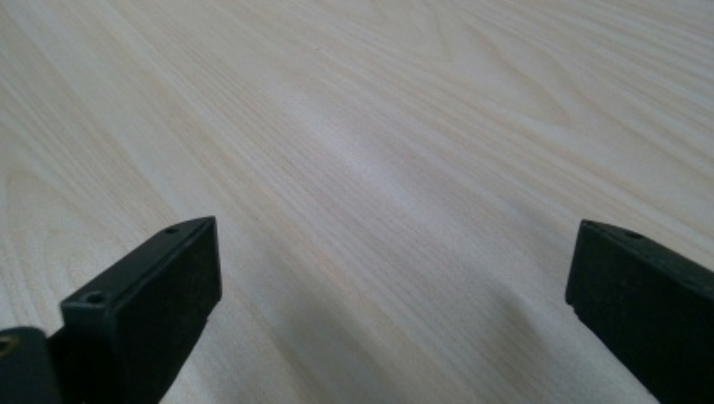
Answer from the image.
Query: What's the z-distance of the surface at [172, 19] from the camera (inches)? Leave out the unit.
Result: 7.3
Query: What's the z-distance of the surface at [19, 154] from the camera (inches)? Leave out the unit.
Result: 5.9
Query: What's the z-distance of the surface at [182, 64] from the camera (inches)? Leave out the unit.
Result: 6.7
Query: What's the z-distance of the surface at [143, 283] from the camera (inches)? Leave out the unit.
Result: 2.4
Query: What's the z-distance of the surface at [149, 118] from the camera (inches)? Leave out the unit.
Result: 6.2
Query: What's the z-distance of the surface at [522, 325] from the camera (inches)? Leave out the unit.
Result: 4.4
